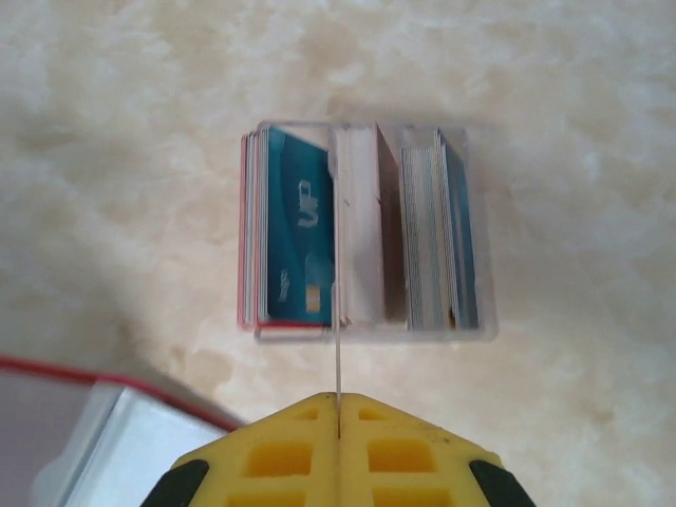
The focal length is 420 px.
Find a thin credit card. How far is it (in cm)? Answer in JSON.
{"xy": [297, 254], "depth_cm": 18.3}
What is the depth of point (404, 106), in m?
0.260
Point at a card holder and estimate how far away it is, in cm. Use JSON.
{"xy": [357, 224], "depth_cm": 18.1}
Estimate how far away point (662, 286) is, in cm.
22.5
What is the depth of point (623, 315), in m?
0.224
